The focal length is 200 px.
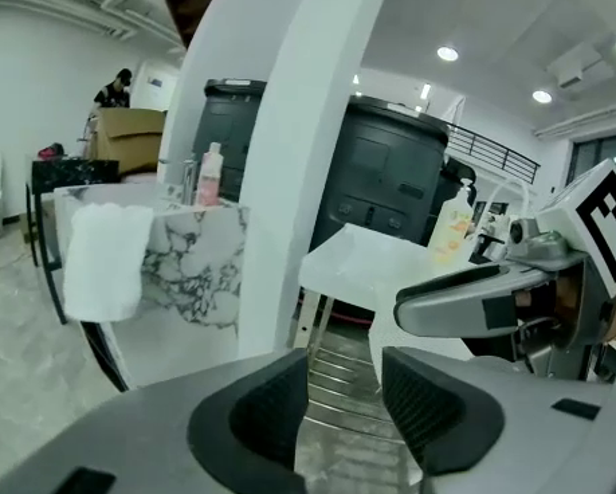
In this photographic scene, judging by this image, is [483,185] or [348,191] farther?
[483,185]

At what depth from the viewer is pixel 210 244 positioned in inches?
21.52

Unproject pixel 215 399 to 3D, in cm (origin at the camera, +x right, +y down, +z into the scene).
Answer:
(-3.4, 5.2, 5.9)

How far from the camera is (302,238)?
2.465 feet

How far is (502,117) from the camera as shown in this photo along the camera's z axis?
3.67m

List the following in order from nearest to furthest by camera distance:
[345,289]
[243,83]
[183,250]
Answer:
[345,289], [183,250], [243,83]

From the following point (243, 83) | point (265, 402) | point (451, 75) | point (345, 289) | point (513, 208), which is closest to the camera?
point (265, 402)

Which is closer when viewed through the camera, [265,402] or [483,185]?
[265,402]

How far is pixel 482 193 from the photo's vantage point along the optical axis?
4616 millimetres

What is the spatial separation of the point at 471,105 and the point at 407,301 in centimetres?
728.6

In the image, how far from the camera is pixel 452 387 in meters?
0.05

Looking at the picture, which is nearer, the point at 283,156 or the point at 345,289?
the point at 345,289

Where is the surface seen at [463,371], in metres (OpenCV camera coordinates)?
(0.062, 0.052, 0.060)

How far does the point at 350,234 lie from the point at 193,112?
117.8 centimetres

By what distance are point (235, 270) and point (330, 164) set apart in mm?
573

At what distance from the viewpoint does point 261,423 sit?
0.07 metres

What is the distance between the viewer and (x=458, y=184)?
4.437 ft

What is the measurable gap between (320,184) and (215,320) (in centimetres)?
60.1

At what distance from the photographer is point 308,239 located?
82.9 cm

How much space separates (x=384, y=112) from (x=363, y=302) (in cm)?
76.3

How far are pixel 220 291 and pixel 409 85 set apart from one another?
272.56 inches

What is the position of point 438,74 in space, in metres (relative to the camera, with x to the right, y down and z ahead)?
(3.278, -4.774, 3.785)

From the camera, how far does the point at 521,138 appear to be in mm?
3604
